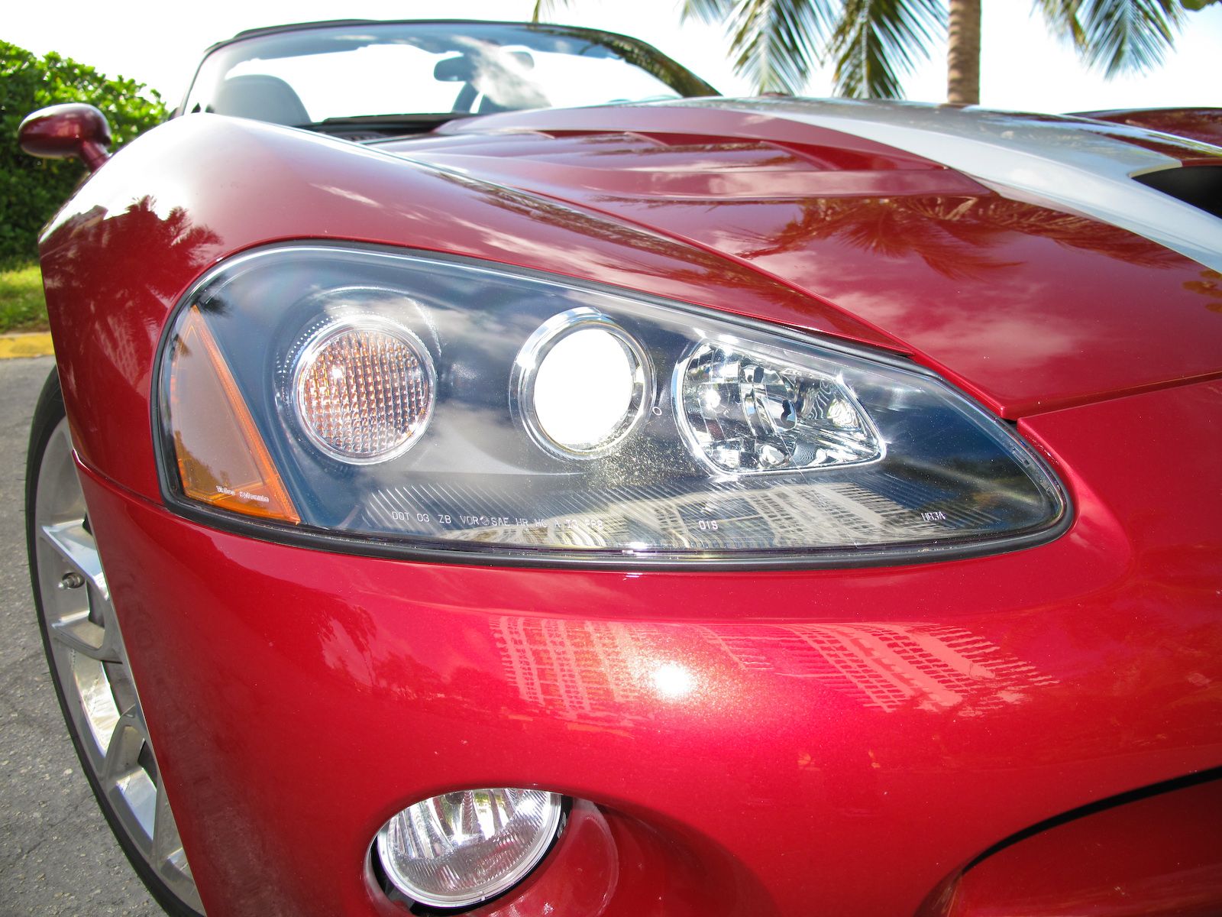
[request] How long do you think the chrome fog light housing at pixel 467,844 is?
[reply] 10.2 centimetres.
